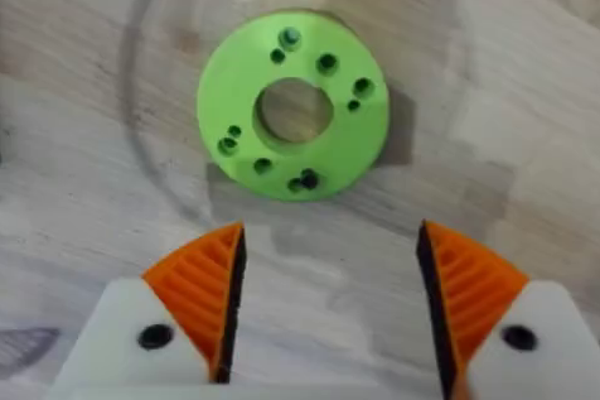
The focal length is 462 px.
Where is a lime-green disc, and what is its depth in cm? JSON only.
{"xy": [233, 97], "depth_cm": 20.5}
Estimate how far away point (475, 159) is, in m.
0.25
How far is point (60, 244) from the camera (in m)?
0.26
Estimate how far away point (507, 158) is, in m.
0.25
